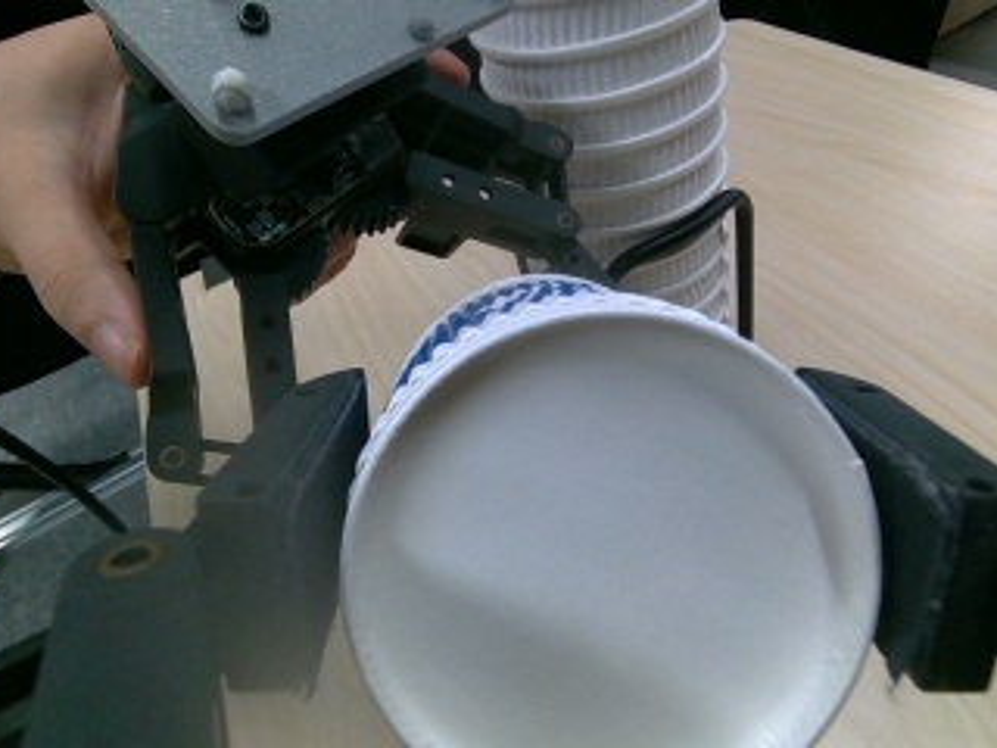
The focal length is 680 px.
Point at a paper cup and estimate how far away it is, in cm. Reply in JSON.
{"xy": [612, 543], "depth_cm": 7.9}
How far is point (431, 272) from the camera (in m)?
0.465
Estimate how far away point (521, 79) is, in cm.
19.7
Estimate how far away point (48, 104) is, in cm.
17.1
